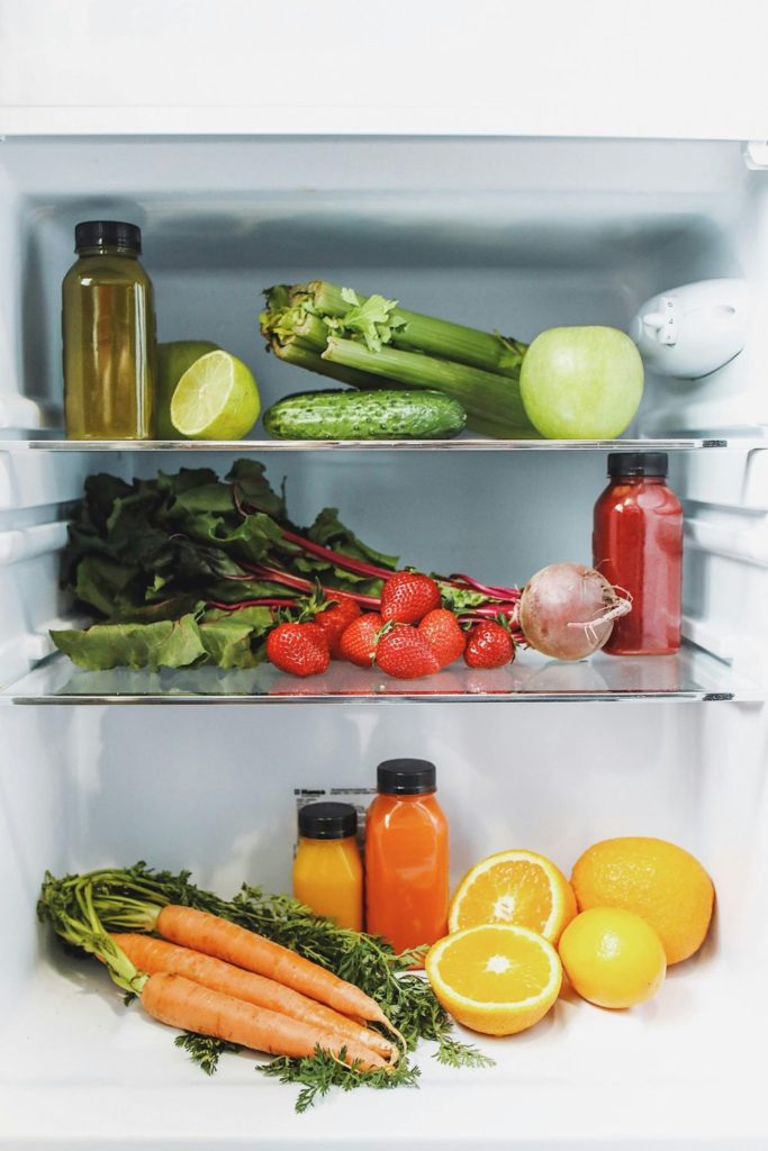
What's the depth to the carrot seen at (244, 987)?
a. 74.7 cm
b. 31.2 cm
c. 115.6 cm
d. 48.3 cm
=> c.
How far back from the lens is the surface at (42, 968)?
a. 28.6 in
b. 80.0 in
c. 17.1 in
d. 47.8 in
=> d.
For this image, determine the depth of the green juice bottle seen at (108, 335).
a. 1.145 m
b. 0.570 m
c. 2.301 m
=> a.
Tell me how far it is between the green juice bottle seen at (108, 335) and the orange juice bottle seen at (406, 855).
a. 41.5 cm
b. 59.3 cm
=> a.
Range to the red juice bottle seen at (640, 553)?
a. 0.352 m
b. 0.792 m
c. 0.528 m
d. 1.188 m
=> d.
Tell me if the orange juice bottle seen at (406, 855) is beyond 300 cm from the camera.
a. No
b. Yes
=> a.
